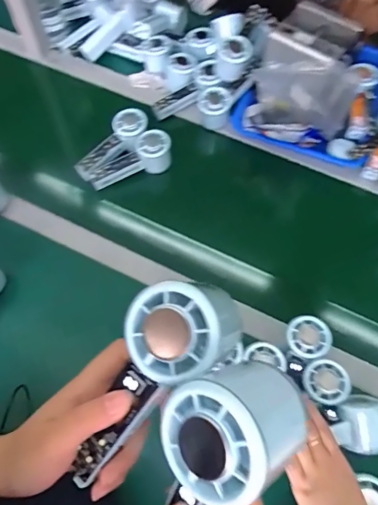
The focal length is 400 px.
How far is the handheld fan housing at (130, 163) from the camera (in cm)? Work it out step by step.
Edges: (96, 190), (167, 134)
Actual size ≈ 16.5 cm
Size in pixels = √((167 − 96)² + (190 − 134)²) = 90 px
Distance from the camera = focal length × actual size / size in pixels = 400 × 16.5 / 90 = 73.3 cm
